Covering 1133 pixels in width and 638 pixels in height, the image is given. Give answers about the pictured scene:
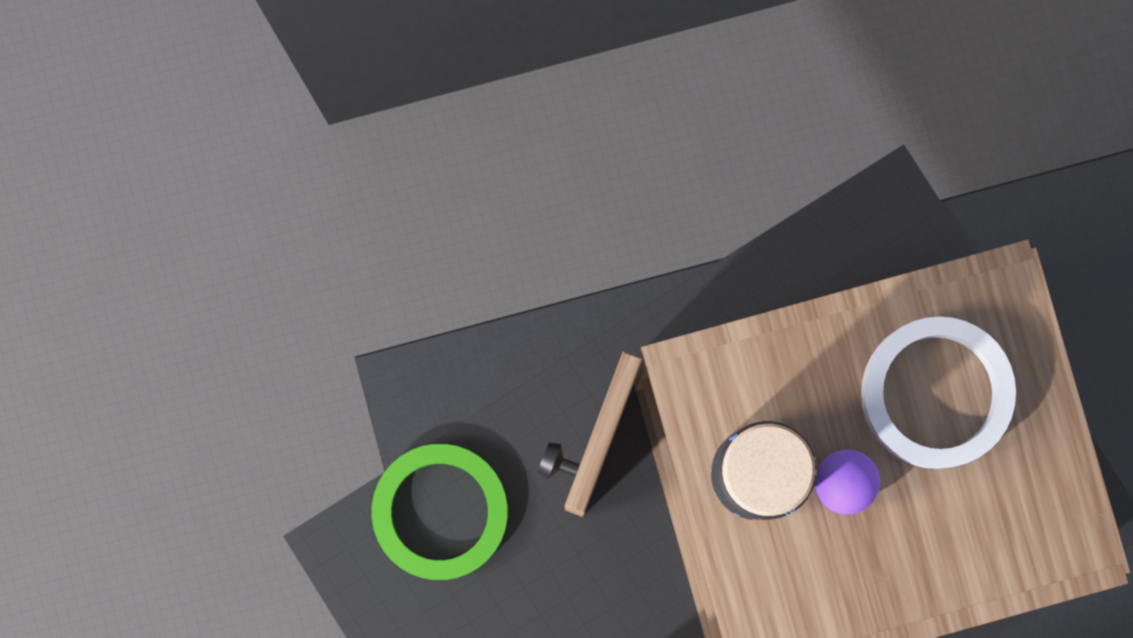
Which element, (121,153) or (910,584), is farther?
(121,153)

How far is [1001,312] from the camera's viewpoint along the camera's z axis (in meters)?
2.056

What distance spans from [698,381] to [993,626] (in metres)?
0.463

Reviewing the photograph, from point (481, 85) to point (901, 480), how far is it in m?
1.366

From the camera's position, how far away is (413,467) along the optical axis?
2.377 metres

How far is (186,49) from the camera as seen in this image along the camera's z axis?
3329 millimetres

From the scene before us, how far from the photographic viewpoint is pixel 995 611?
2.041m

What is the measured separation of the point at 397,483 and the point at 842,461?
482 mm

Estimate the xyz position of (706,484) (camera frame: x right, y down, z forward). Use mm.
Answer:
(94, 111, 2048)

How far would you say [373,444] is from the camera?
3298 millimetres

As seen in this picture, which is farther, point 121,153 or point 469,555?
point 121,153

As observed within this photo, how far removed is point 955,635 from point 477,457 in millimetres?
399

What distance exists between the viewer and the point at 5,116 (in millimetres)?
3324

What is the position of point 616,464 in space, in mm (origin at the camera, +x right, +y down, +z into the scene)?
(39, 114, 2401)

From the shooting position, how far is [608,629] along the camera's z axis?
2.392 metres

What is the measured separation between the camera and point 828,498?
2014mm

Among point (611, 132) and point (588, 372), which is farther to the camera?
point (611, 132)
